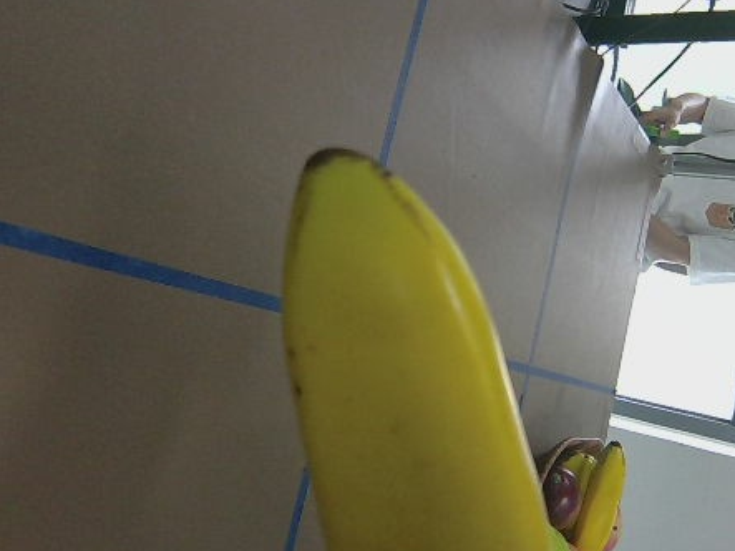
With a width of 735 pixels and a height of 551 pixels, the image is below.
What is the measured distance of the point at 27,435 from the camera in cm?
38.3

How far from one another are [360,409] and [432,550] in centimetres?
3.1

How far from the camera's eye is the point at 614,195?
108.9 cm

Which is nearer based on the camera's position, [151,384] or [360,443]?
[360,443]

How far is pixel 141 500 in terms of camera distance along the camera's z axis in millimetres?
449

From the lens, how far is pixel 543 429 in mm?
991

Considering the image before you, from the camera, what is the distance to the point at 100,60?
0.381m

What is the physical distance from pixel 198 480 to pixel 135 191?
187mm

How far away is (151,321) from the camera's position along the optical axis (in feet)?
1.426

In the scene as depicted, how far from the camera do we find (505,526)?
0.162m

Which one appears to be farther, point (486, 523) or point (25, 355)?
point (25, 355)

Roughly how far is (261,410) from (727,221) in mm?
1990

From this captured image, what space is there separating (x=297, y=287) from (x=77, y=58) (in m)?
0.251

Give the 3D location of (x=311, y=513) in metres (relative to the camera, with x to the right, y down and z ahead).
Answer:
(-0.042, 0.180, 0.590)

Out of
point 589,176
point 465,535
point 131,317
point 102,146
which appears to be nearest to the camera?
point 465,535

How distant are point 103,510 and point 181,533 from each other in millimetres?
67

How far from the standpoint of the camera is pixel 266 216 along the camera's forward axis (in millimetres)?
497

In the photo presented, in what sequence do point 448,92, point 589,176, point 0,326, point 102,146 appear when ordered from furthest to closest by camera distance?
point 589,176, point 448,92, point 102,146, point 0,326

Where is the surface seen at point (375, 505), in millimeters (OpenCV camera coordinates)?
(2, 47, 160)

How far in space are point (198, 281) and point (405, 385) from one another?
0.317 m

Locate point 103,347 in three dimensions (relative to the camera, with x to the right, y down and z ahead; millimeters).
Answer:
(-138, 38, 410)

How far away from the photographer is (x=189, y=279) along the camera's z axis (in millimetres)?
453

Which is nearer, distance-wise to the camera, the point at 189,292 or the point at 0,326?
the point at 0,326
